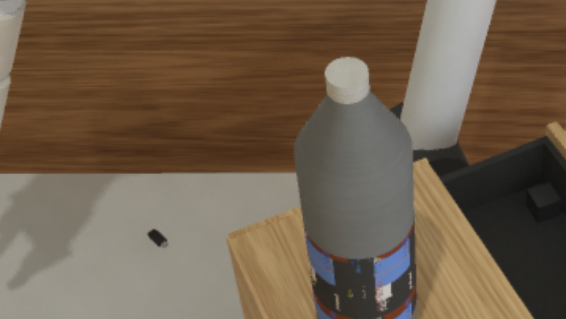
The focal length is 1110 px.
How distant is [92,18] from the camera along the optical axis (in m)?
1.593

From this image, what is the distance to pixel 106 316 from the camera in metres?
1.363

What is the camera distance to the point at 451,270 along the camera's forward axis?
102.4 centimetres

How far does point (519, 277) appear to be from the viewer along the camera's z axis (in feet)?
3.657

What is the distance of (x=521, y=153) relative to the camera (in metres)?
1.139
